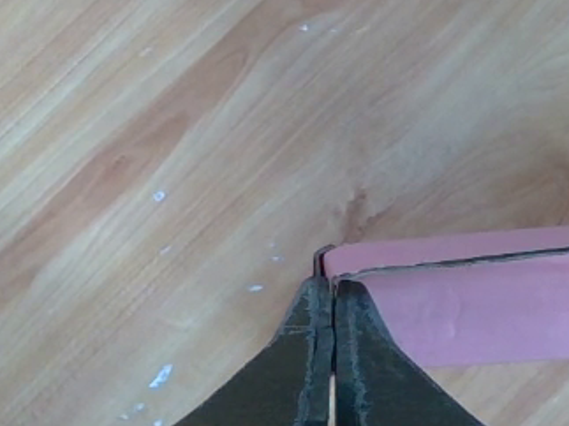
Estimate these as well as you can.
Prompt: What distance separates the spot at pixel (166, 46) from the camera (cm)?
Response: About 23.8cm.

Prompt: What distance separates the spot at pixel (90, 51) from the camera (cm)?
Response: About 23.8cm.

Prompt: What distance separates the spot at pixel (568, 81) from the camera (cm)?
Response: About 23.9cm.

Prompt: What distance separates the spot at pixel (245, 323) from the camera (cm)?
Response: About 23.0cm.

